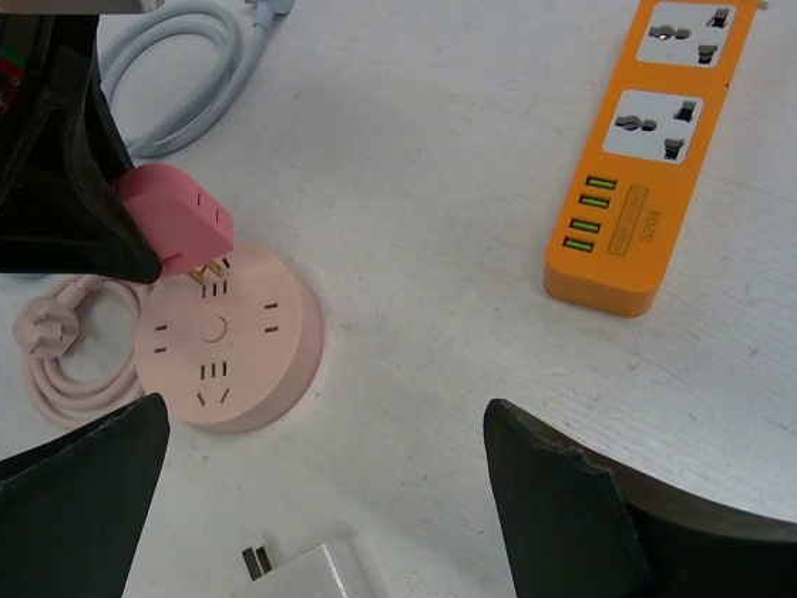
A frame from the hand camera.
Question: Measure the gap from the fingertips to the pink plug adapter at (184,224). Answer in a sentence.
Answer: Distance is 5.2 inches.

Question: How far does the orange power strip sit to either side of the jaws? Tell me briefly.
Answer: 5.0 inches to the right, roughly.

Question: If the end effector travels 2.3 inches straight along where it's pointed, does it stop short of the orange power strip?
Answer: Yes

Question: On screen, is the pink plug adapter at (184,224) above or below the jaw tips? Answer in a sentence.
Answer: In the picture, the pink plug adapter at (184,224) is above the jaw tips.

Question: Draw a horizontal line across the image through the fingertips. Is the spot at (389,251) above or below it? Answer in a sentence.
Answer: The spot at (389,251) appears above the fingertips in the image.

